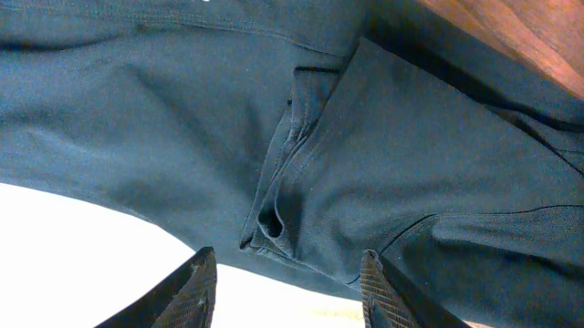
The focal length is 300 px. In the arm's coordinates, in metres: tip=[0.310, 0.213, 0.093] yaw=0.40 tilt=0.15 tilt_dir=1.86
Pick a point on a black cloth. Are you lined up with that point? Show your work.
Black cloth: pixel (213, 117)
Going straight down, the gripper lands at: (287, 178)
Error right in the picture ≈ -0.046 m
Error up in the picture ≈ 0.037 m
Picture right, in the arm's axes = (cos(yaw), sin(yaw)) = (cos(0.40), sin(0.40)) = (0.921, 0.389)
Picture up, in the arm's axes = (-sin(yaw), cos(yaw)) = (-0.389, 0.921)
Move = error right · picture right + error up · picture up = -0.046 · (0.921, 0.389) + 0.037 · (-0.389, 0.921) = (-0.057, 0.016) m
Target = tip + move = (0.310, 0.213) + (-0.057, 0.016) = (0.253, 0.229) m
Length of the move = √((-0.057)² + 0.016²) = 0.059 m
Lined up (within 0.02 m)? 0.059 ≥ 0.02, so no
